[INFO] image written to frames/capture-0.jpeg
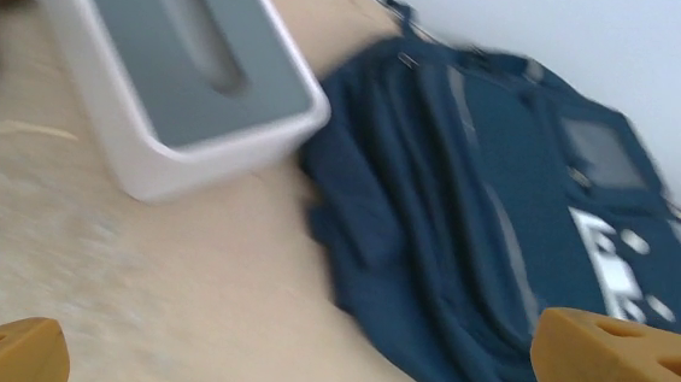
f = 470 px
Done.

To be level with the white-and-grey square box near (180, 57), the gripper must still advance 189 millimetres.
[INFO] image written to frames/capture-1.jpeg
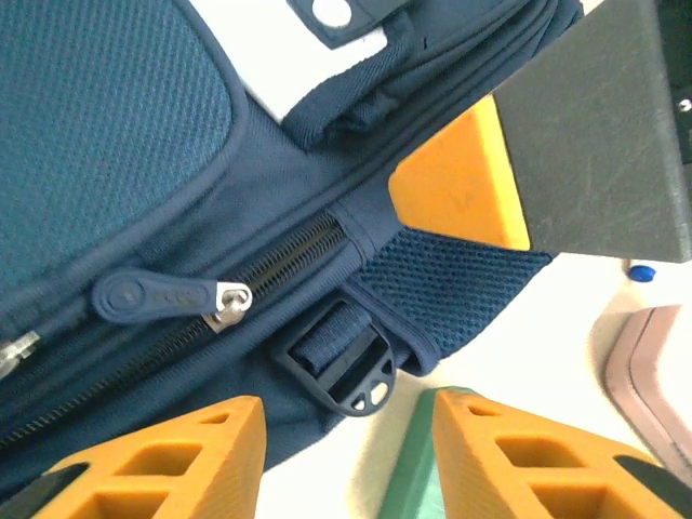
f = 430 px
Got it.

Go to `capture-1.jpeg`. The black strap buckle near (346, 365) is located 46 millimetres from the end effector's fingertips.
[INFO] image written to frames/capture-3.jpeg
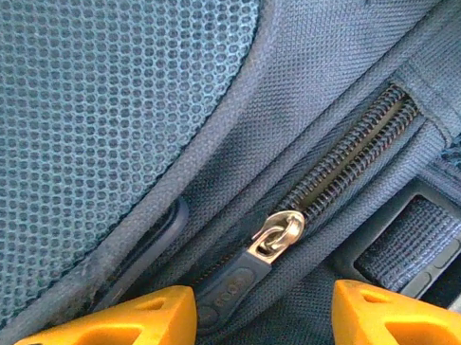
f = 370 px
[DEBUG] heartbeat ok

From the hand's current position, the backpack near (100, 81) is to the left.
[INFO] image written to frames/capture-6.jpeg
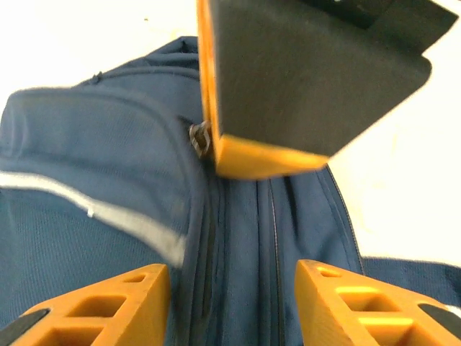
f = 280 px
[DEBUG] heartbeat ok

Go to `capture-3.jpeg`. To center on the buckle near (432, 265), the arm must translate right.
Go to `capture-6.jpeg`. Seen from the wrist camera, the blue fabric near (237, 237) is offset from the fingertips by 2 millimetres to the right.
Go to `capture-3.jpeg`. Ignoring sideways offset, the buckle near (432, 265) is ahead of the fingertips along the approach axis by 5 millimetres.
